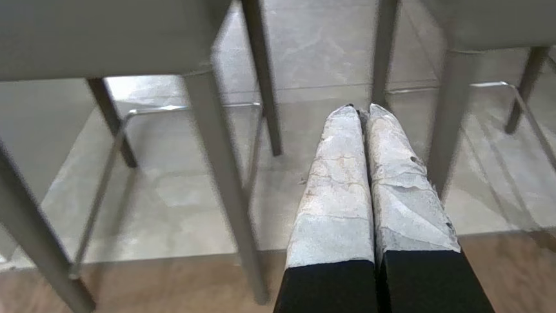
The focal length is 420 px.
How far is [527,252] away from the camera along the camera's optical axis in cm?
86.5

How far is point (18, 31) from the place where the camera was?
1.524ft

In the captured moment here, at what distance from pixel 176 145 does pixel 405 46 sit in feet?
2.951

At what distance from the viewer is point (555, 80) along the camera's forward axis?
4.146ft

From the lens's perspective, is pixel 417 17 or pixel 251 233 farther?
pixel 417 17

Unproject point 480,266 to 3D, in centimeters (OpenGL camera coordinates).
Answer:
(43.4, -23.7, -85.9)

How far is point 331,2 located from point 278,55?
1.568ft

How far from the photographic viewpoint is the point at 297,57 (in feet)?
5.028

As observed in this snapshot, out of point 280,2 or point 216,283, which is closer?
point 216,283

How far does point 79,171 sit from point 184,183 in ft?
1.006

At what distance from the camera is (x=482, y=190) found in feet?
3.266

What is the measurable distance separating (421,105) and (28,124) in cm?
107.5

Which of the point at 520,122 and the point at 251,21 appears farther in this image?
the point at 520,122

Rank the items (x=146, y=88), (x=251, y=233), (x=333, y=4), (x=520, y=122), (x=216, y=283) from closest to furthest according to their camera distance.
(x=251, y=233) < (x=216, y=283) < (x=520, y=122) < (x=146, y=88) < (x=333, y=4)

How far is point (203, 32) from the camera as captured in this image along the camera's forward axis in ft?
1.516

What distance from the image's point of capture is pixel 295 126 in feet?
4.112

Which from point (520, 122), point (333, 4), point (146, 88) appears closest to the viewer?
point (520, 122)

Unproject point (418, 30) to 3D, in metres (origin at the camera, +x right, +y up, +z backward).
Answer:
(0.558, 0.502, -1.590)

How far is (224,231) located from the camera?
3.287 feet

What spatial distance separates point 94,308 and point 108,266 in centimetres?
10.0

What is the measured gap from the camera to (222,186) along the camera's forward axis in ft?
2.075

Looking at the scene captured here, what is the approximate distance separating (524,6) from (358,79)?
3.136 ft

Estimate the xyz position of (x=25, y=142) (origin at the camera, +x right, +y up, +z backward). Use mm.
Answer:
(-606, 34, -1080)
